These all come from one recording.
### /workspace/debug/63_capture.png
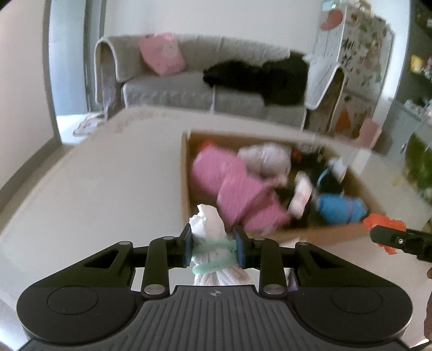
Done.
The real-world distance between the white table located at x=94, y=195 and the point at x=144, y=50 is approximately 1.390 metres.
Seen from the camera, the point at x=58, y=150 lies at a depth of 1.201 metres.
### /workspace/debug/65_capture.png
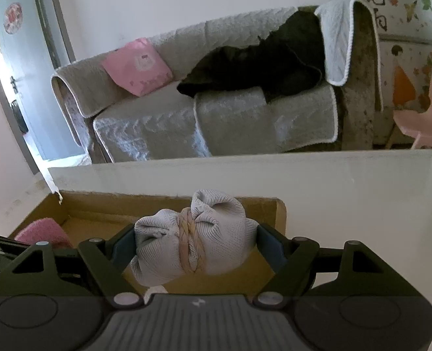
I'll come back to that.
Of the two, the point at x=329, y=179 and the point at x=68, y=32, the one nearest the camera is the point at x=329, y=179.
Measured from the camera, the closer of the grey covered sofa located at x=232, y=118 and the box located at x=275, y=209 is the box.
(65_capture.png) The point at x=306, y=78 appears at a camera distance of 0.838 metres.
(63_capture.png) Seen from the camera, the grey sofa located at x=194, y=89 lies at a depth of 1.153 metres.
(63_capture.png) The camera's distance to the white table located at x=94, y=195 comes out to 0.287 metres.
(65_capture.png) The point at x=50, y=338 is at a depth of 0.034 metres.
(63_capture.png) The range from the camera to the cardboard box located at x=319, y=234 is 0.230 metres.
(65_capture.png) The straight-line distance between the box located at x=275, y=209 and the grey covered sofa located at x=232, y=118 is 0.801 metres.
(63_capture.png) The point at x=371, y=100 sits 1.171 metres from the camera.
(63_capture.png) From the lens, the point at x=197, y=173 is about 0.275 metres away.
